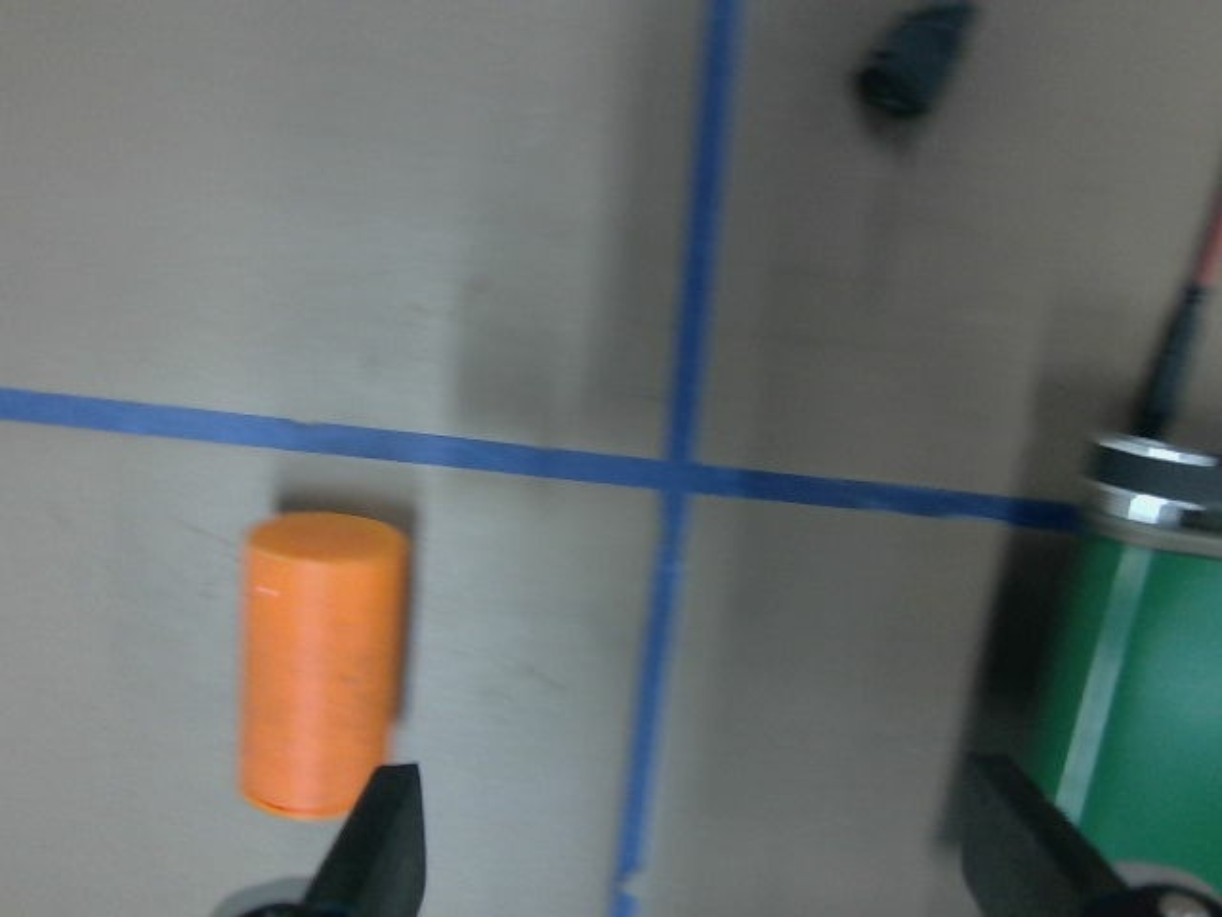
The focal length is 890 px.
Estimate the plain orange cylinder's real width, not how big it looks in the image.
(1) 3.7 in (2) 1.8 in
2
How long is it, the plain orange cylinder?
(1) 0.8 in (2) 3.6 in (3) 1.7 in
2
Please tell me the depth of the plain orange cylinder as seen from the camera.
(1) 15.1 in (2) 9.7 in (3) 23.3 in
2
